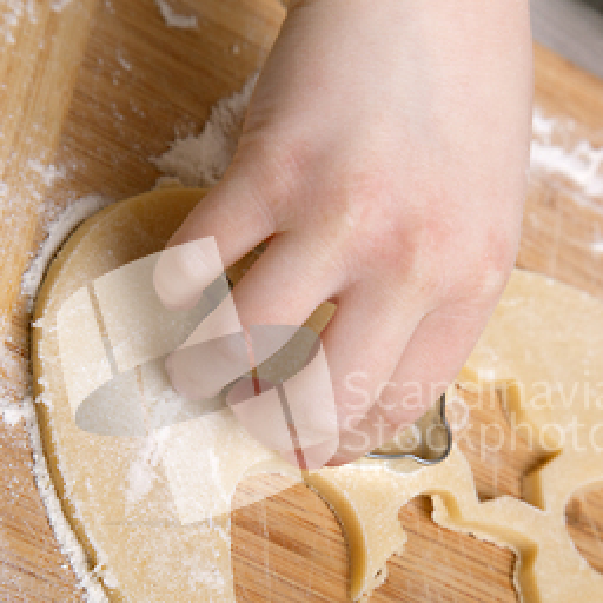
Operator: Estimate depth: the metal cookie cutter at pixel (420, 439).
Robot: ~31.0 cm
